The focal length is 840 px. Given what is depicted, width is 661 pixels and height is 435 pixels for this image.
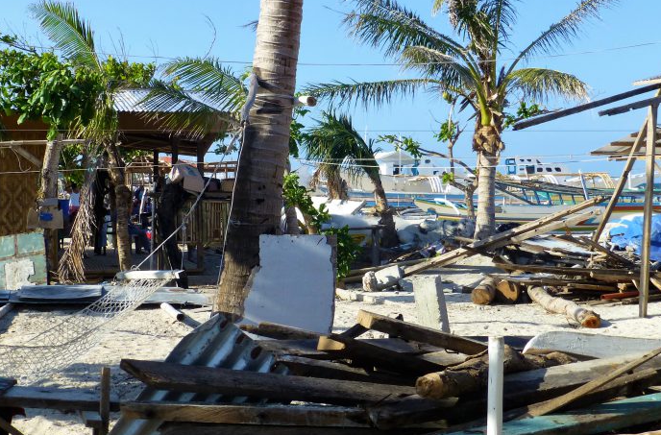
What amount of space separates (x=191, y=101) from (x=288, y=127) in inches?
237

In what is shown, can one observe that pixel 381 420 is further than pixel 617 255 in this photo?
No

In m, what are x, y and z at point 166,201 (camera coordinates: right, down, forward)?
(-2.96, -0.29, 15.10)

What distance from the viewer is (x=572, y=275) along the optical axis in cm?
1322

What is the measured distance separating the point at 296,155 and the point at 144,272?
612cm

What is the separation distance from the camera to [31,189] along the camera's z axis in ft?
52.5

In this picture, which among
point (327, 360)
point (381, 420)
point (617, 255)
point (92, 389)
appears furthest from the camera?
point (617, 255)

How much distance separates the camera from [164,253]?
1493 cm

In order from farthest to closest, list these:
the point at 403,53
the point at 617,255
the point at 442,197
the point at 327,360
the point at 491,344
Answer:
the point at 442,197 > the point at 403,53 > the point at 617,255 > the point at 327,360 > the point at 491,344

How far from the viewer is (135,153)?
24.5 metres

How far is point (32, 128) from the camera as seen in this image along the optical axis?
15.5 m

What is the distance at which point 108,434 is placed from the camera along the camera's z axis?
13.4 ft

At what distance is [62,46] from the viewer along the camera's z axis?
586 inches

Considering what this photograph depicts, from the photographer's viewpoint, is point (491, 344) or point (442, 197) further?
point (442, 197)

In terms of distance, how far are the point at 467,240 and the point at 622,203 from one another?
26.6 m

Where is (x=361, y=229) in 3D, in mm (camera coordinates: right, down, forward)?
(675, 246, 18430)

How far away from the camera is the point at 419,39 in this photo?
17615 mm

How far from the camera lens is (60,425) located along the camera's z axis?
6.41 metres

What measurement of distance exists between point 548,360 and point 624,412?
927 millimetres

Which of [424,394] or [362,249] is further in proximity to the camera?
[362,249]

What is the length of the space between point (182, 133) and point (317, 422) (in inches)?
513

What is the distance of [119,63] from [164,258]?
3.54 meters

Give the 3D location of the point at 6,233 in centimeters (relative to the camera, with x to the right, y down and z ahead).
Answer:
(-617, 31, 1579)
